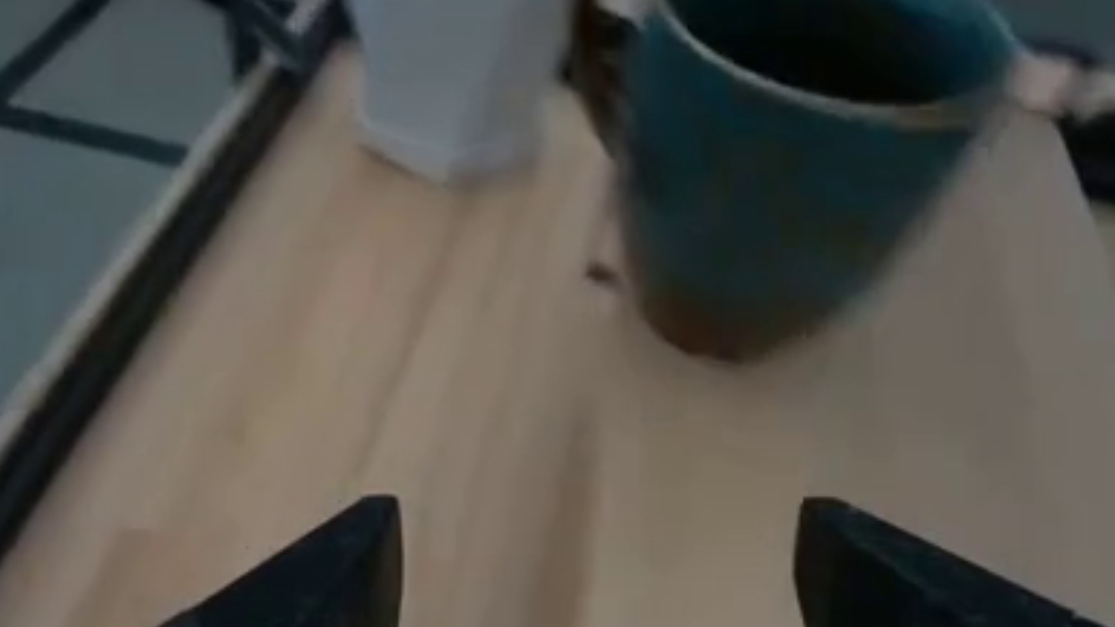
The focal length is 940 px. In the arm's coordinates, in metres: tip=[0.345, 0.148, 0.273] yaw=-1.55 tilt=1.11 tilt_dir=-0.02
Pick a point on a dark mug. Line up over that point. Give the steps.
Dark mug: pixel (801, 131)
Spot straight below the gripper: below the picture
Error right in the picture ≈ 0.056 m
Error up in the picture ≈ 0.136 m
Picture right, in the arm's axes = (cos(yaw), sin(yaw)) = (cos(-1.55), sin(-1.55)) = (0.021, -1.000)
Picture up, in the arm's axes = (-sin(yaw), cos(yaw)) = (1.000, 0.021)
Move = error right × picture right + error up × picture up = 0.056 × (0.021, -1.000) + 0.136 × (1.000, 0.021) = (0.137, -0.053) m
New position = tip + move = (0.345, 0.148) + (0.137, -0.053) = (0.482, 0.095) m
Length of the move = √(0.137² + (-0.053)²) = 0.147 m
Lined up to begin with (within 0.02 m)? 0.147 ≥ 0.02, so no
